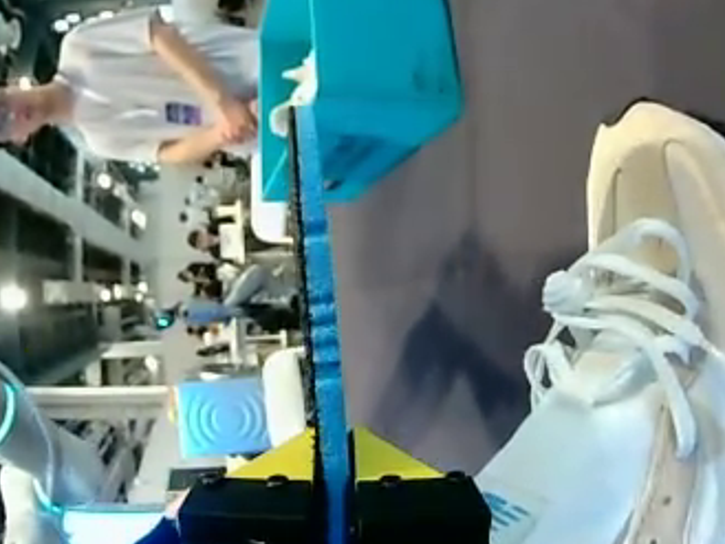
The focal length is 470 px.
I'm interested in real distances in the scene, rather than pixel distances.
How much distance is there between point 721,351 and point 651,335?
0.030 m

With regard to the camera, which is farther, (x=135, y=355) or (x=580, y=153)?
(x=135, y=355)

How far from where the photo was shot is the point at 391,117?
409 millimetres

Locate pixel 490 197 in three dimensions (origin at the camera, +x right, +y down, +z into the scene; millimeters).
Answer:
(108, -62, 376)

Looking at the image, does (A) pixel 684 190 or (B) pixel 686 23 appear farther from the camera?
(B) pixel 686 23

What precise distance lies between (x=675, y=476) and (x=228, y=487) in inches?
5.25

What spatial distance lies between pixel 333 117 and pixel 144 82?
91.2 cm

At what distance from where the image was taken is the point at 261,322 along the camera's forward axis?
12.920ft

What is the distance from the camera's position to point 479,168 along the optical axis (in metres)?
0.385

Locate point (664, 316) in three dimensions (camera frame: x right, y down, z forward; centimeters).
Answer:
(10.5, 1.6, 13.7)

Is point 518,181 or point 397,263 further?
point 397,263

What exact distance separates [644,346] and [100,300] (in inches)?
305.10

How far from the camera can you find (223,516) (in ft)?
0.208

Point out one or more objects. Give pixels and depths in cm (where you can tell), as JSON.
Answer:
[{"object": "shoe", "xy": [682, 379], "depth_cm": 12.5}, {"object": "insole", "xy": [311, 313]}]

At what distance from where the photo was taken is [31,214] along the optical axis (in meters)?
5.835

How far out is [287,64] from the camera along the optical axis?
0.724 m

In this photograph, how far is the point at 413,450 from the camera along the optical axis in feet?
1.764

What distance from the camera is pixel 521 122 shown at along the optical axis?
32.6 cm
